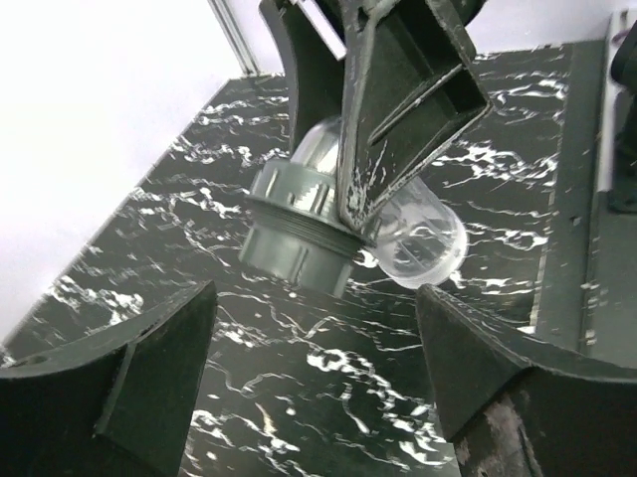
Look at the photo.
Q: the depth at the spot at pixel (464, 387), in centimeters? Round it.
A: about 10 cm
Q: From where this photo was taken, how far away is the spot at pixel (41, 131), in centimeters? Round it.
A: about 61 cm
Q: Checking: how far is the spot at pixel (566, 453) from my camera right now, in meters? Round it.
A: about 0.06 m
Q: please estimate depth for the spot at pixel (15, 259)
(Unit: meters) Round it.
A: about 0.60 m
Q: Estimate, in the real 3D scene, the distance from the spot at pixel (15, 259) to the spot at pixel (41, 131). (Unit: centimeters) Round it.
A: about 21 cm
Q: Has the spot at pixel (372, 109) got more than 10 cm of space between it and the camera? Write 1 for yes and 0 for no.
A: 1
